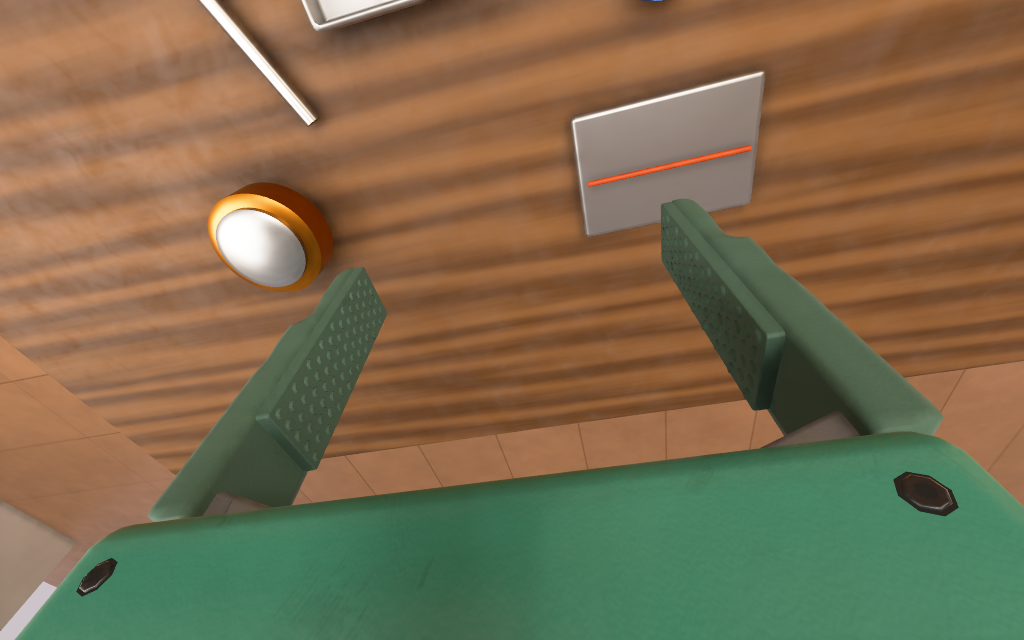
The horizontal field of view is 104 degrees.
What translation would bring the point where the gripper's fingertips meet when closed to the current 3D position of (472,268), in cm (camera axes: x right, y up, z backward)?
(-4.9, 4.4, -35.3)

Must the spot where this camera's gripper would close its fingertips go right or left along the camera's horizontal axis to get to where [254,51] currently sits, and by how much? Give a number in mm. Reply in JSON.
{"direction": "left", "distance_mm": 228}

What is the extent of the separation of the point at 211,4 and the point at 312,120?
106 millimetres

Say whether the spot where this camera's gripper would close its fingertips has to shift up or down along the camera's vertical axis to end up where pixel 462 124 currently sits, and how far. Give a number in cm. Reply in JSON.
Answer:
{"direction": "up", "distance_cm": 17.5}

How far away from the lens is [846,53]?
363 mm

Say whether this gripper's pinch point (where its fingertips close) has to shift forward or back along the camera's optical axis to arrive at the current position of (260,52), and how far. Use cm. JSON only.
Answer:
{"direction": "forward", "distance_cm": 21.3}

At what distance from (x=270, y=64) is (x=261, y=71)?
10 millimetres

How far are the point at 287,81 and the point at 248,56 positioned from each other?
0.108 feet

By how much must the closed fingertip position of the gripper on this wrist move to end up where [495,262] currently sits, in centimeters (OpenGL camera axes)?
(-2.0, 5.0, -34.8)

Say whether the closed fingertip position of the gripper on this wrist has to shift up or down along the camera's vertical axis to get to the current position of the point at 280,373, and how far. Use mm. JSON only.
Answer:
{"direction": "down", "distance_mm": 34}

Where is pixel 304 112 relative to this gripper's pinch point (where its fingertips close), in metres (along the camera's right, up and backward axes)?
(-0.198, 0.178, -0.238)

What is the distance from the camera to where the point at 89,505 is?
7.820 feet

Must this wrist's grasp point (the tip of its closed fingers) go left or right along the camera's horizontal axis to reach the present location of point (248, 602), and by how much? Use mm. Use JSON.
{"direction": "left", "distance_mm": 29}

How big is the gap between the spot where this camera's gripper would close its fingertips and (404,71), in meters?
0.329

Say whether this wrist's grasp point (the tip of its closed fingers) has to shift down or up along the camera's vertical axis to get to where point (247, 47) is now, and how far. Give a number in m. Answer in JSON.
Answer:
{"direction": "up", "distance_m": 0.220}

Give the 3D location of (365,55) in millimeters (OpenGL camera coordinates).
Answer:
(-135, 243, -368)

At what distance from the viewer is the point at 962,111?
0.389 m

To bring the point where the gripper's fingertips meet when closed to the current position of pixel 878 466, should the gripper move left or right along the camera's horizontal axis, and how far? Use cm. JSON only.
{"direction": "right", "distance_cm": 3.7}

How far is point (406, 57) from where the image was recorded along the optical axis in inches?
14.52

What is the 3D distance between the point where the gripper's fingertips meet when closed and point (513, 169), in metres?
0.315
